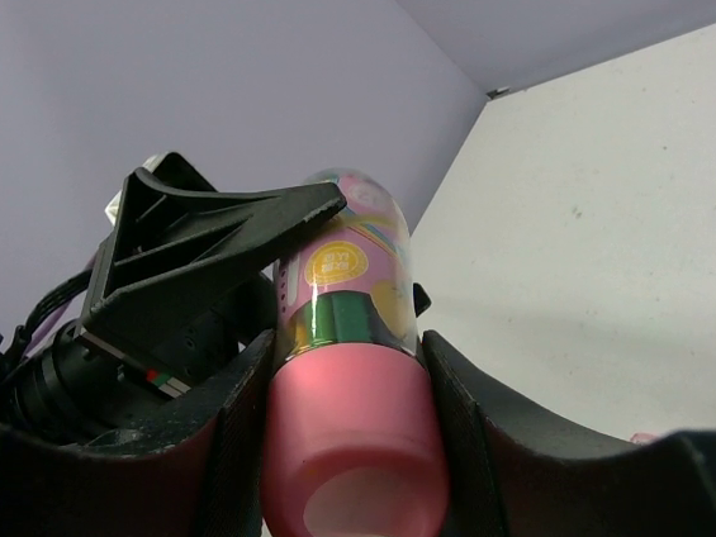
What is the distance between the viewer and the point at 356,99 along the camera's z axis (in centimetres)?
79.1

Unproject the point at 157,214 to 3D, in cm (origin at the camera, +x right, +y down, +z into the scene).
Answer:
(-7.8, -2.1, 19.4)

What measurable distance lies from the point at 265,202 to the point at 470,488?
0.110 m

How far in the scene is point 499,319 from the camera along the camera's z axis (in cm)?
52.9

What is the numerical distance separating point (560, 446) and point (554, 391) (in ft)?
1.286

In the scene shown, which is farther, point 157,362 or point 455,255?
point 455,255

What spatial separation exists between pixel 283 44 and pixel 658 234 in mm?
567

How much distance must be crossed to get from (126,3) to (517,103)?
1.854ft

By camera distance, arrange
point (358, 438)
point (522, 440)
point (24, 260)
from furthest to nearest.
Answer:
point (24, 260) > point (358, 438) > point (522, 440)

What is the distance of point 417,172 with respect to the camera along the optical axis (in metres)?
0.846

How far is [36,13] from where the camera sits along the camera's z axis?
0.600 meters

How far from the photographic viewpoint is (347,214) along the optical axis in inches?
6.16

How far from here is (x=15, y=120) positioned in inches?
23.42

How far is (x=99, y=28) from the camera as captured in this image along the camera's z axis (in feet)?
2.070

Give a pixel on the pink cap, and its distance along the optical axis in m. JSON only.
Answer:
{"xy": [350, 451], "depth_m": 0.093}

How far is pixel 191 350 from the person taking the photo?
0.603 ft

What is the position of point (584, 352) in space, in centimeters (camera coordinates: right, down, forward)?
(19.4, 7.2, 42.3)

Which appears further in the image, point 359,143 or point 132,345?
point 359,143
